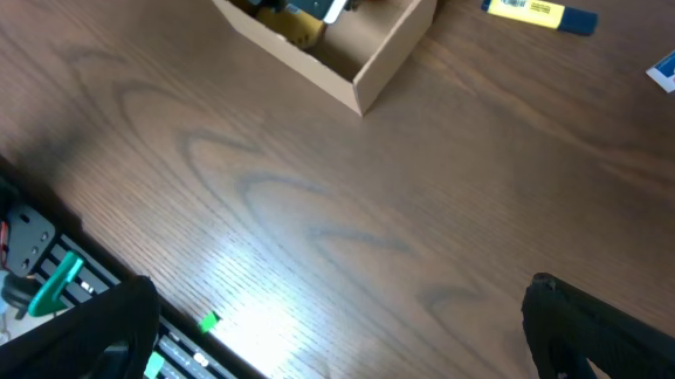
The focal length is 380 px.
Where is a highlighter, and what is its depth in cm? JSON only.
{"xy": [515, 6], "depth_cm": 40.9}
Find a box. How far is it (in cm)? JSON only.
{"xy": [351, 63], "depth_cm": 43.7}
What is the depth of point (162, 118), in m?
0.463
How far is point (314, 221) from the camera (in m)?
0.419
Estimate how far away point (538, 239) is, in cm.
38.5
